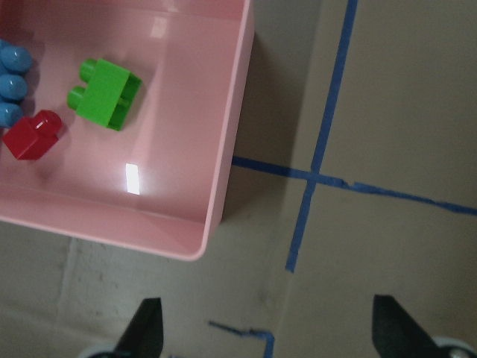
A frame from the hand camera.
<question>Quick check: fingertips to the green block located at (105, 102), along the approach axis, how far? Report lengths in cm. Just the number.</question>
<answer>20.5</answer>
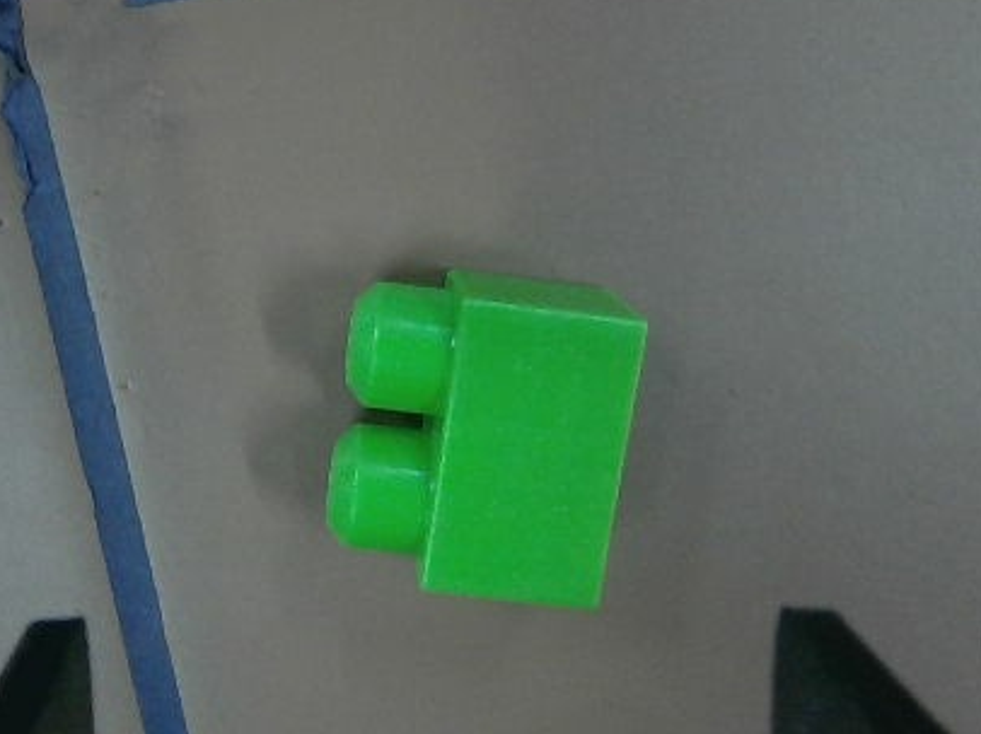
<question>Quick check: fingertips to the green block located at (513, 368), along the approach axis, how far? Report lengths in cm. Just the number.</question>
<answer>6.6</answer>
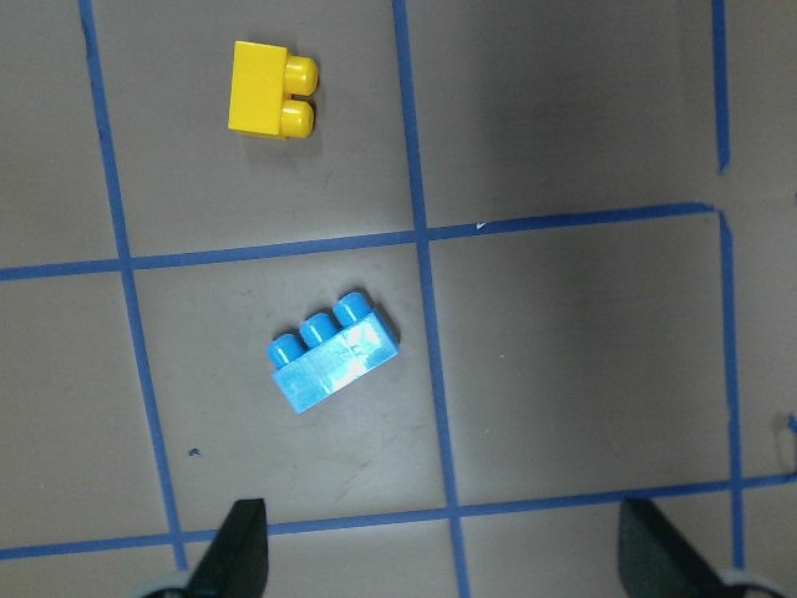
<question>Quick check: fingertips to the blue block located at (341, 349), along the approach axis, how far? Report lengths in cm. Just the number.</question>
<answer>28.4</answer>
